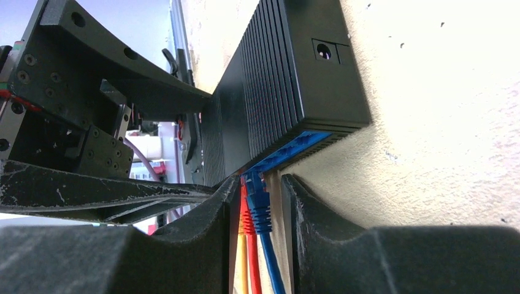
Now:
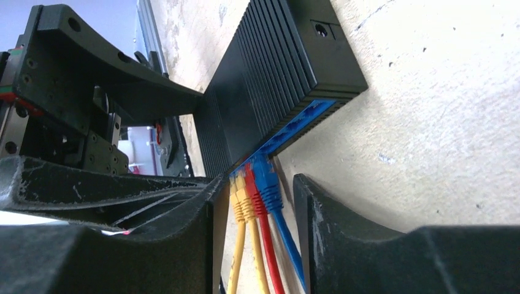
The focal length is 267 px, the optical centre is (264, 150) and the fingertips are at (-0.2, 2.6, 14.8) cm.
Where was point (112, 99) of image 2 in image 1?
[120, 92]
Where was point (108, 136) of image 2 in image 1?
[115, 129]
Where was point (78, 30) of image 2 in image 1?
[82, 26]
